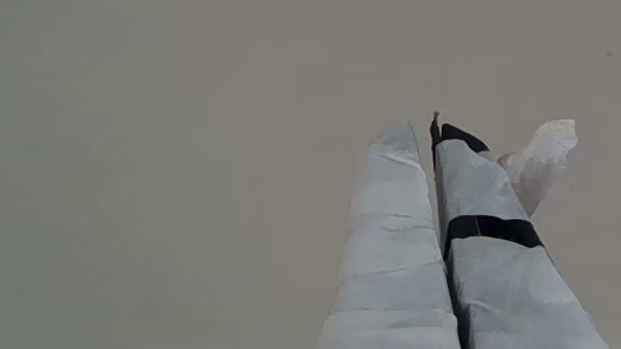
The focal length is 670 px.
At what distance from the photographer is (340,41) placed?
247 millimetres

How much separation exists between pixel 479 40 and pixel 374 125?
51 millimetres

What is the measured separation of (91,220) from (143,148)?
0.030 meters

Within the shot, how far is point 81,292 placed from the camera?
0.730 ft

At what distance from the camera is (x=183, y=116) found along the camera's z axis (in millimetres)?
243

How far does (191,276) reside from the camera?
0.720ft

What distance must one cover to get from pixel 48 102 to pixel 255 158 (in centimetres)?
8.3

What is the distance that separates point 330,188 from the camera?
224 mm

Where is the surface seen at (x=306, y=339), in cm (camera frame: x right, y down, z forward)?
(-0.1, 5.1, 20.8)

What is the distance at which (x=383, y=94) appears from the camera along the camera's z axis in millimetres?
235

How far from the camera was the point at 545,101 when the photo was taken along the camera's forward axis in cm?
22.5

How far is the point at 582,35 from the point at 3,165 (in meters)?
0.213

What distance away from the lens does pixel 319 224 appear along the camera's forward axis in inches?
8.63

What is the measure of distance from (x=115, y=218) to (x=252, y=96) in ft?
0.207

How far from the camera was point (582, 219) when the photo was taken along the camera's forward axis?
206 millimetres

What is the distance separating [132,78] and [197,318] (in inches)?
3.73

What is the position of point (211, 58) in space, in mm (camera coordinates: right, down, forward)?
(-36, -43, 252)

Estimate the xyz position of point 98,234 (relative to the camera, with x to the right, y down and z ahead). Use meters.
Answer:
(-0.070, 0.020, 0.230)
